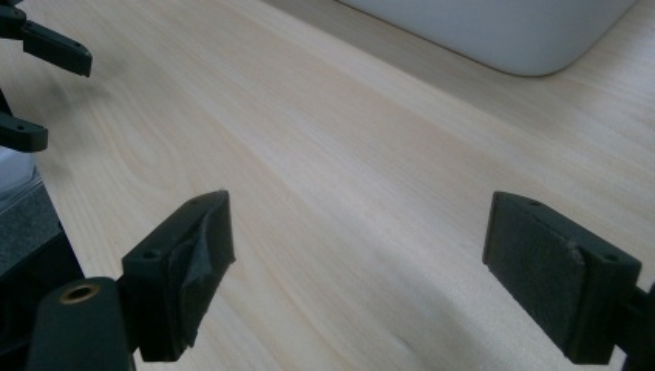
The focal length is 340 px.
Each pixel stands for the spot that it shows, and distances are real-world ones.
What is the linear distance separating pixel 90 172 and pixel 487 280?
9.54 inches

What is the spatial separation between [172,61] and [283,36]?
9.2 centimetres

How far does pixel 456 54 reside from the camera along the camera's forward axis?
21.1 cm

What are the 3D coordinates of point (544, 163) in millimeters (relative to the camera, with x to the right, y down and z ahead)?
(106, -11, 163)

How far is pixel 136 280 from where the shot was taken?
2.50 inches

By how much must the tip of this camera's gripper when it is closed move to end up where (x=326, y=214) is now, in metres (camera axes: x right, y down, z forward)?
(-0.009, 0.008, 0.059)

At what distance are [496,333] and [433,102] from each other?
4.88 inches

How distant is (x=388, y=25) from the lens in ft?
0.78

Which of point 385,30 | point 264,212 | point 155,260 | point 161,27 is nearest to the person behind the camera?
point 155,260

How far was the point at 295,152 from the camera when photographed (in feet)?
0.64

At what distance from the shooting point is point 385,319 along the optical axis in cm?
14.1

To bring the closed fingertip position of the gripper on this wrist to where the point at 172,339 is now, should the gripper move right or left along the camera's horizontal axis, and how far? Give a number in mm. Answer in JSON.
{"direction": "left", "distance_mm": 40}

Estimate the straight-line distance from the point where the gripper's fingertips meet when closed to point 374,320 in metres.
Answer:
0.06

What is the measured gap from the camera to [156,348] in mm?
67

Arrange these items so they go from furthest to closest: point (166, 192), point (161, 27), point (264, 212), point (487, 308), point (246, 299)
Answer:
point (161, 27) → point (166, 192) → point (264, 212) → point (246, 299) → point (487, 308)

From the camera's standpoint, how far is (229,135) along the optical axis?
213 millimetres

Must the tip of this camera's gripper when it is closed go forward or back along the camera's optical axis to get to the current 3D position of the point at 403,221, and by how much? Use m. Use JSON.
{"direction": "forward", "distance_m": 0.049}

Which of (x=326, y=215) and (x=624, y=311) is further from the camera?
(x=326, y=215)

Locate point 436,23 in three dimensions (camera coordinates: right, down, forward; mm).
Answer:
(66, -97, 201)

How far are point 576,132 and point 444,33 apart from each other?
0.09 meters

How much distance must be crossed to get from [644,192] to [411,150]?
103 millimetres

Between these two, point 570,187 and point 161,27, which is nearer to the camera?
point 570,187

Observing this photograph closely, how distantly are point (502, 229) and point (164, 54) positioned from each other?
28.4 cm

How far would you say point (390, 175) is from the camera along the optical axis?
0.18m

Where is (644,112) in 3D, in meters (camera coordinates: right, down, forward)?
(0.158, -0.036, 0.166)

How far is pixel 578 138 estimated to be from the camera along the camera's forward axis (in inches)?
6.53

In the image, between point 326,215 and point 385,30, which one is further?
point 385,30
